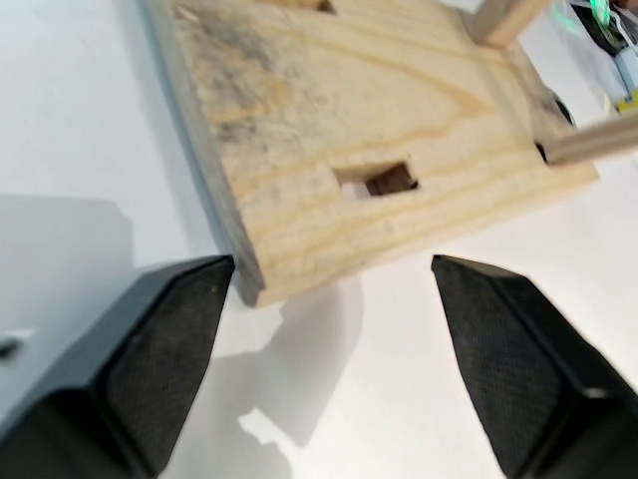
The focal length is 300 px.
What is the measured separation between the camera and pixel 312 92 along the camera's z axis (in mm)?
117

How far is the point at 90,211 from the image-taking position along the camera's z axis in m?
0.090

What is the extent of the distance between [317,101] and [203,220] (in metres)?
0.062

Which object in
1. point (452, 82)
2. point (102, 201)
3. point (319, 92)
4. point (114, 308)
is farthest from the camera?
point (452, 82)

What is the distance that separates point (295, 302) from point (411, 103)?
106 millimetres

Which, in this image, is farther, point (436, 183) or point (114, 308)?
point (436, 183)

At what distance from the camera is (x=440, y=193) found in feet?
0.430

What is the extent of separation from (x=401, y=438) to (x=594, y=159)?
0.176 m

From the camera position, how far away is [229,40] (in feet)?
0.355

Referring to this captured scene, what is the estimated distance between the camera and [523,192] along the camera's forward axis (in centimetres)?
15.9

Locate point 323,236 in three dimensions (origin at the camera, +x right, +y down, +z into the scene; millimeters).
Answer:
(0, -6, 101)

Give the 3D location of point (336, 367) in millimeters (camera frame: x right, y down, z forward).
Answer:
(5, 42, 111)

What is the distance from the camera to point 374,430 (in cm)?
11.0

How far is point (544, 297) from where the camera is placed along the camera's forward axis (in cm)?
6.4

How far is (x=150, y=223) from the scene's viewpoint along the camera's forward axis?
97 mm

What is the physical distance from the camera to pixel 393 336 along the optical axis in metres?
0.126

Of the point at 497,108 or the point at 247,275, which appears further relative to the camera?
the point at 497,108

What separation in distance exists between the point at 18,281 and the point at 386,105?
0.462 feet

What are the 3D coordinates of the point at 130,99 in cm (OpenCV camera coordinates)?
(-6.7, -5.4, 10.5)

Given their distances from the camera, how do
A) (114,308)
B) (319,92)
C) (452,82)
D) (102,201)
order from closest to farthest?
(114,308) < (102,201) < (319,92) < (452,82)

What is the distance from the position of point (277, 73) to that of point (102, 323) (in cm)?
10.0

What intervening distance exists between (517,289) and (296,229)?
6.2 cm
